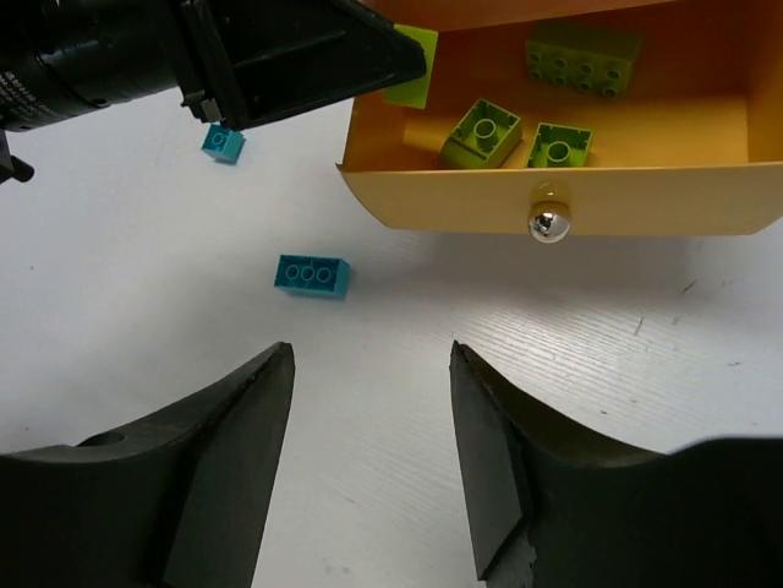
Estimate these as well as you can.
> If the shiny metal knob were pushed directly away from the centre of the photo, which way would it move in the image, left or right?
Right
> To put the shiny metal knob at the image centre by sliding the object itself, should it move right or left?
Left
